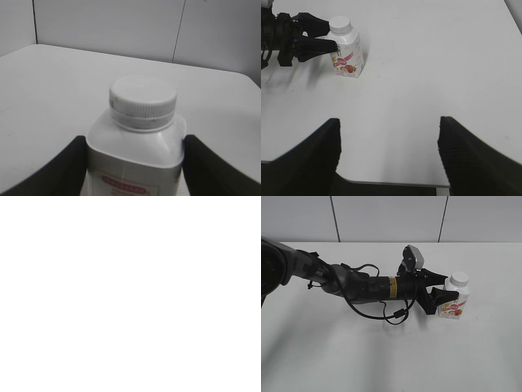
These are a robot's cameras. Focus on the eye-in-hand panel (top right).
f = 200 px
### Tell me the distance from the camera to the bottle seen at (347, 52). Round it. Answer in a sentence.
From the lens, the bottle seen at (347, 52) is about 15 inches away.

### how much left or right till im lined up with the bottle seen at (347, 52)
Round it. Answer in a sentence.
In the left-right direction, the bottle seen at (347, 52) is displaced from the claw by 3 inches to the left.

